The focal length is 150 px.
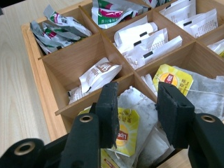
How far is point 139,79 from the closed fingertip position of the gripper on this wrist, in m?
0.017

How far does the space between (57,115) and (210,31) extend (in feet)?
0.523

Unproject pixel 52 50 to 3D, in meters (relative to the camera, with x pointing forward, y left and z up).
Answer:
(0.168, 0.063, 0.036)

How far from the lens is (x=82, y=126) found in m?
0.065

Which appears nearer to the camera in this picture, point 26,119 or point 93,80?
point 93,80

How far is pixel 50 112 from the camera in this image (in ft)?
0.404

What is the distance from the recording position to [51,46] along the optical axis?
17.1 centimetres

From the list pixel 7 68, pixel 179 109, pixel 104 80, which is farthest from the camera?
pixel 7 68

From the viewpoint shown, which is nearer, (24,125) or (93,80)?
(93,80)

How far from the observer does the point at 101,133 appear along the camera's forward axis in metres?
0.073

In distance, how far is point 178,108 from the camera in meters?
0.063

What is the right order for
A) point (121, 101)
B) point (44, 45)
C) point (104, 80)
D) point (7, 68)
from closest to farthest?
point (121, 101) → point (104, 80) → point (44, 45) → point (7, 68)

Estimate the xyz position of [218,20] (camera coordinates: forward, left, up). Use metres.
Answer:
(0.175, -0.131, 0.078)

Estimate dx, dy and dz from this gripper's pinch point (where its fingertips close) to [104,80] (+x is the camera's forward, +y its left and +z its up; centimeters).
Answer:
(4.0, 2.5, 1.0)

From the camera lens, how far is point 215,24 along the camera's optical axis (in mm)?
173

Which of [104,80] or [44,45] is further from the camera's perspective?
[44,45]

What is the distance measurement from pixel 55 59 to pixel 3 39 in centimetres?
23.6

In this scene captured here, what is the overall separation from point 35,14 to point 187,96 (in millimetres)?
383

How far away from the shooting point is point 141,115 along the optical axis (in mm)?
106

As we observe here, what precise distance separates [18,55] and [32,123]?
150mm

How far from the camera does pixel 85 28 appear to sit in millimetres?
197

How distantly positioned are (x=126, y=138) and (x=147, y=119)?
2.2cm

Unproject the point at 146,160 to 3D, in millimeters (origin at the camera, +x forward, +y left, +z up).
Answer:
(110, -26, -56)

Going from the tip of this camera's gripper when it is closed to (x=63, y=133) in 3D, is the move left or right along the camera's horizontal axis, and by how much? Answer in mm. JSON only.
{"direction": "left", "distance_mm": 52}

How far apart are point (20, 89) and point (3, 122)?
5.3 centimetres

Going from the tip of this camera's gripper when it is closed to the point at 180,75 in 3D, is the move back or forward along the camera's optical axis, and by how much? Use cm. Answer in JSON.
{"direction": "forward", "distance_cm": 2.1}

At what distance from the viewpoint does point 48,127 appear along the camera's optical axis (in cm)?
11.6
